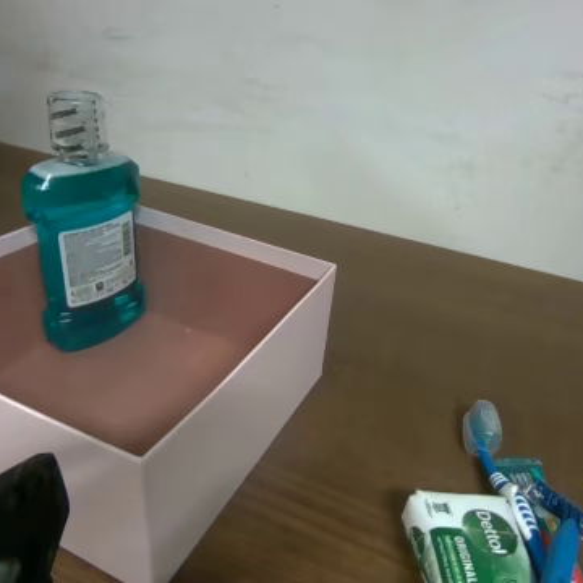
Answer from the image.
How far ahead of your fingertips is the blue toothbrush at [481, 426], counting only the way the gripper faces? 19.3 centimetres
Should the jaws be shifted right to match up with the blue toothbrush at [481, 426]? yes
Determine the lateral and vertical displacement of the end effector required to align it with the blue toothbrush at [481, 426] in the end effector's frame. 10.2 centimetres right, 14.4 centimetres down
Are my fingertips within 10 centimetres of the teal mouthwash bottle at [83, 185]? no
